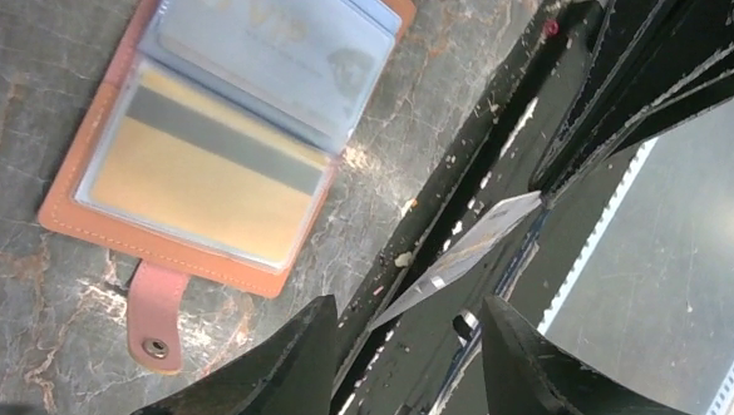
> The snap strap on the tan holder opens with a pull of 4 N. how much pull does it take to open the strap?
4 N
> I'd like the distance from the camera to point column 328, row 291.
11.2 inches.
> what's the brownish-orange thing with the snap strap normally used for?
It's normally used to store and carry cards.
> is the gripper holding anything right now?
No, it looks empty
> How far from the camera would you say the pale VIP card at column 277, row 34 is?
9.2 inches.
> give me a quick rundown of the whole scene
An open tan holder with clear plastic sleeves lies on a grey marbled surface at the left. On the right there are worn black items with white edges, with a pale card sticking up at an angle among them. Two dark gripper fingers come in from the bottom.
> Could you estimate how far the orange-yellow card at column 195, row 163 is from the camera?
9.0 inches.
